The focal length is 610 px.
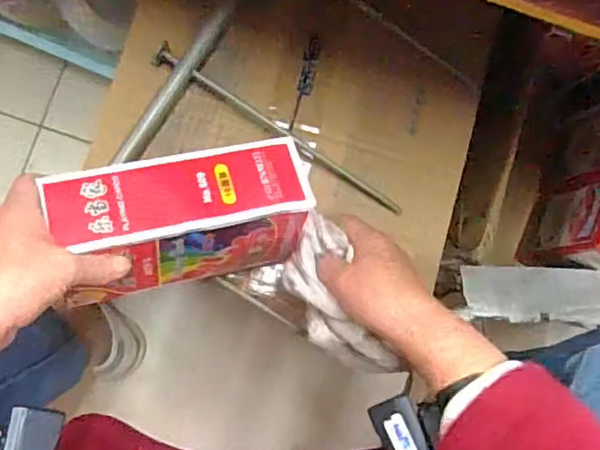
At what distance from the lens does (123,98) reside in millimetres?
534

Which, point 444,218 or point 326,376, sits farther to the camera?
point 326,376

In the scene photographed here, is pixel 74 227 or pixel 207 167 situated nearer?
pixel 74 227

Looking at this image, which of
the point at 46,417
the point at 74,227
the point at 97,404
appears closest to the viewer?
the point at 46,417

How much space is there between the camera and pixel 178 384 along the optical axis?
750 millimetres

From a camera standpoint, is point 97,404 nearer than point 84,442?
No

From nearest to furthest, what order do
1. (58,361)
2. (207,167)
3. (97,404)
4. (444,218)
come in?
(207,167) < (444,218) < (58,361) < (97,404)

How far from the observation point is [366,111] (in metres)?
0.559

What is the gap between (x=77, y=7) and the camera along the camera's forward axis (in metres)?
0.746

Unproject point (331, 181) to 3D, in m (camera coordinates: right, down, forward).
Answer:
(0.028, -0.039, 0.546)

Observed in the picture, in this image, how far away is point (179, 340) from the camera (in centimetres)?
75.8

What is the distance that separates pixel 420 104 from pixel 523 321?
244 mm

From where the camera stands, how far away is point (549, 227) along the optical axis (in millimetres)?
740

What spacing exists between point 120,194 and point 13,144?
0.427 meters

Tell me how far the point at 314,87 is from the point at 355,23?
72 mm

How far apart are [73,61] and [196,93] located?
12.69 inches

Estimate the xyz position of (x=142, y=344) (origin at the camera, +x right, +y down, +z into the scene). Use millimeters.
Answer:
(-193, 146, 743)

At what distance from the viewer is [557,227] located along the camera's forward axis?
729mm

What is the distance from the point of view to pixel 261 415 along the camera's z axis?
2.475ft

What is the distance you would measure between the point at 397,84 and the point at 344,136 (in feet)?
0.234

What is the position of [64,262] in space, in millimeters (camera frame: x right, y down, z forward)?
(-143, 23, 367)

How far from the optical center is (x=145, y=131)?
0.515 meters

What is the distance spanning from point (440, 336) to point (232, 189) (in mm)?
176
